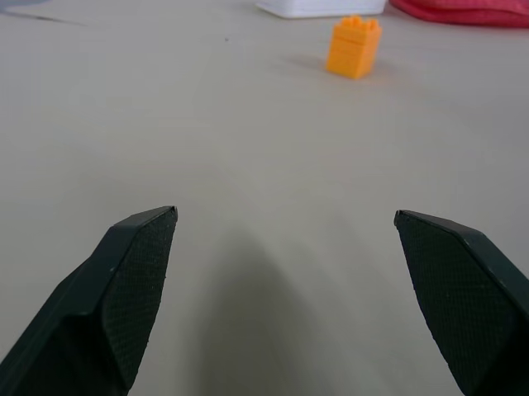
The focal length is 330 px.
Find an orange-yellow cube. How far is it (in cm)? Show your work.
Location: (355, 40)
Endpoints: (346, 75), (360, 18)
Size in pixels = sqrt((360 - 346)**2 + (75 - 18)**2) = 59 px
Physical size ~ 4.5 cm
Depth = focal length * physical size / size in pixels = 330 * 4.5 / 59 = 25.2 cm
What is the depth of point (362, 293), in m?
0.107
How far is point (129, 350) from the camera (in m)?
0.068
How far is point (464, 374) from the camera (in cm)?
6.8
